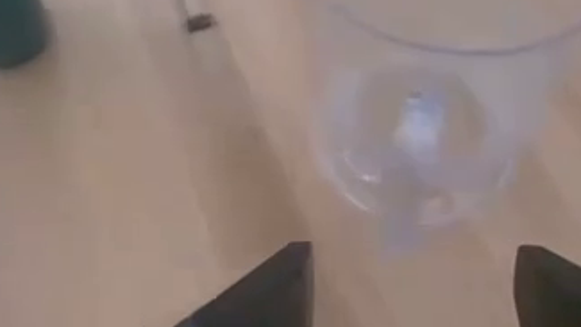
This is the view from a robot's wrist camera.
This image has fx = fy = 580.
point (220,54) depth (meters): 0.408
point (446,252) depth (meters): 0.327
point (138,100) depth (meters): 0.395
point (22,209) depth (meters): 0.362
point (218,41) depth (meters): 0.414
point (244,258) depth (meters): 0.335
